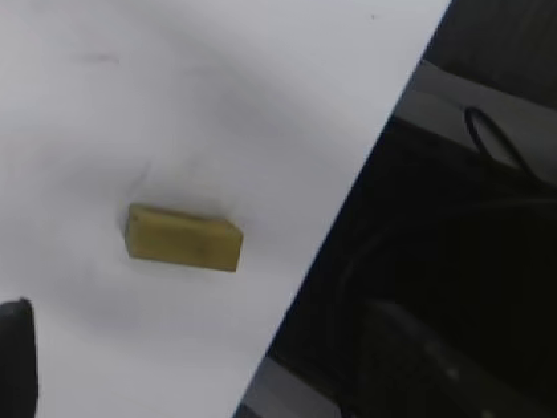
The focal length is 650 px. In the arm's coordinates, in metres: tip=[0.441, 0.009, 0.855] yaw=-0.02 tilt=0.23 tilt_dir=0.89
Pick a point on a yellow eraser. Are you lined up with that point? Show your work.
Yellow eraser: pixel (183, 238)
Going straight down, the gripper lands at: (158, 239)
Offset right in the image ≈ 0.008 m
Offset up in the image ≈ 0.000 m
Image right, in the arm's axes = (cos(yaw), sin(yaw)) = (cos(-0.02), sin(-0.02)) = (1.000, -0.020)
Image up, in the arm's axes = (-sin(yaw), cos(yaw)) = (0.020, 1.000)
Move = offset right × image right + offset up × image up = 0.008 × (1.000, -0.020) + 0.000 × (0.020, 1.000) = (0.008, 0.000) m
New position = tip + move = (0.441, 0.009) + (0.008, 0.000) = (0.449, 0.009) m
Distance to move = √(0.008² + 0.000²) = 0.008 m
Lined up (within 0.02 m)? 0.008 < 0.02, so yes
